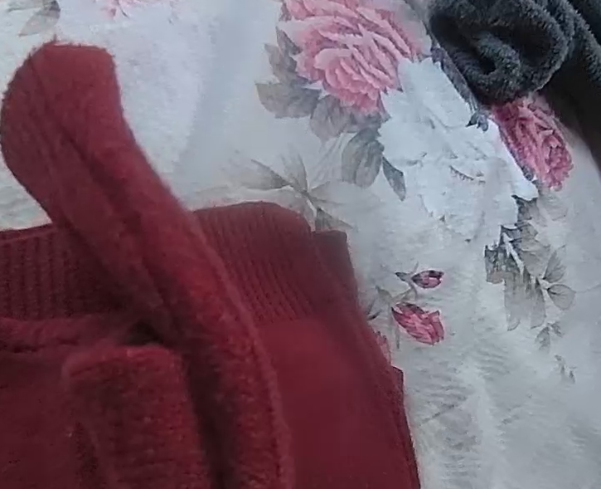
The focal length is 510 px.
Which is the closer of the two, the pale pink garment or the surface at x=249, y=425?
no pale pink garment in view

If I'm looking through this camera, how far away is the dark grey fleece garment?
0.414 m

Depth reading at the surface at x=175, y=290?
0.089 m

Please determine how far apart the surface at x=0, y=271 and the surface at x=10, y=395 are.
0.041 m

